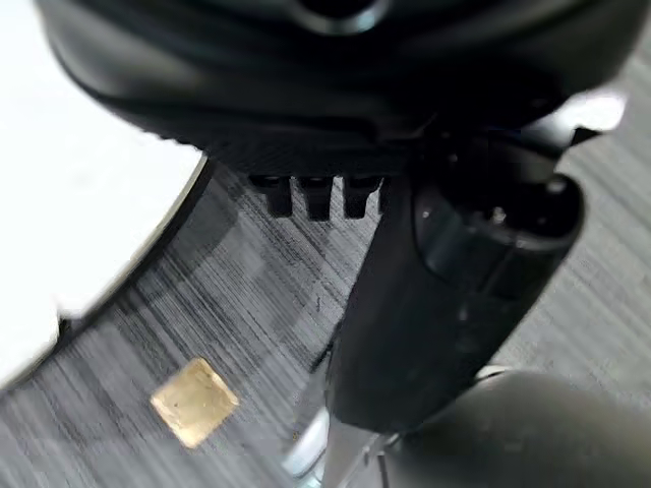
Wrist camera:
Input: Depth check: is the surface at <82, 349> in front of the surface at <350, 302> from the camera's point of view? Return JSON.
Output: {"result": false}
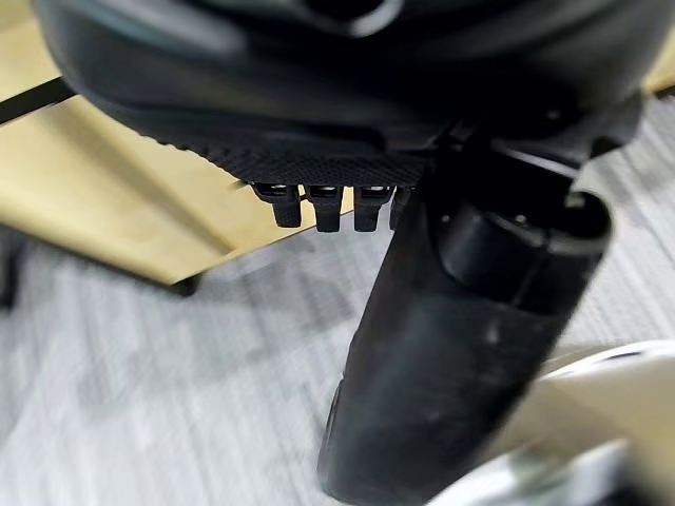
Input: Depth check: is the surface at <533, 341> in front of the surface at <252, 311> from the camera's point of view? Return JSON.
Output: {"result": true}
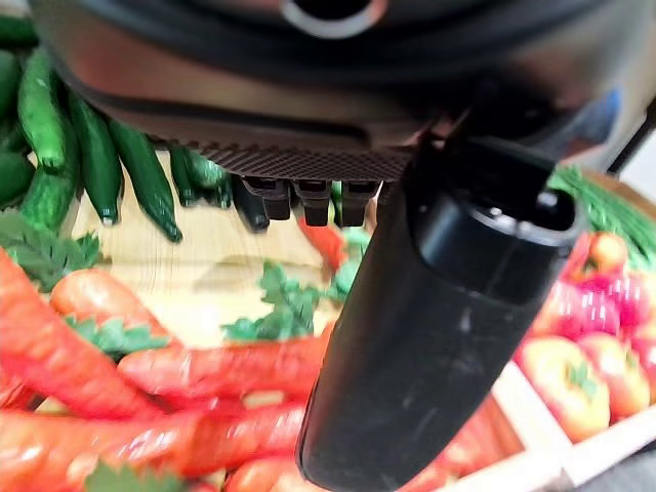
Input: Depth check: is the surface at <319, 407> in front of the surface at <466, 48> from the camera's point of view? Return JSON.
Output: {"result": false}
